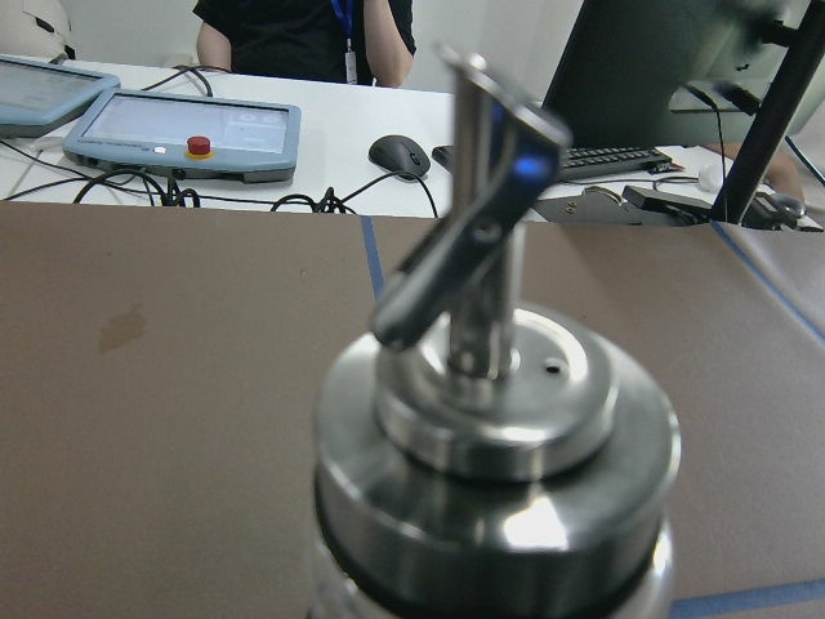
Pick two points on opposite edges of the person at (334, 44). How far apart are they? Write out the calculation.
True size: about 56.6 cm
Endpoints: (196, 44), (415, 44)
Size in pixels = 415 - 196 = 219 px
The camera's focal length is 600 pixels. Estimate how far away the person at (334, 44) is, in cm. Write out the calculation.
Depth = focal length * true size / size in pixels = 600 * 56.6 / 219 = 155.1 cm
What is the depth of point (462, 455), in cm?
13.9
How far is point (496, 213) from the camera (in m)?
0.13
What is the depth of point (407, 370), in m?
0.16
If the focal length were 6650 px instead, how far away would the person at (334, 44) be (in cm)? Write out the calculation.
Depth = focal length * true size / size in pixels = 6650 * 56.6 / 219 = 1718.7 cm
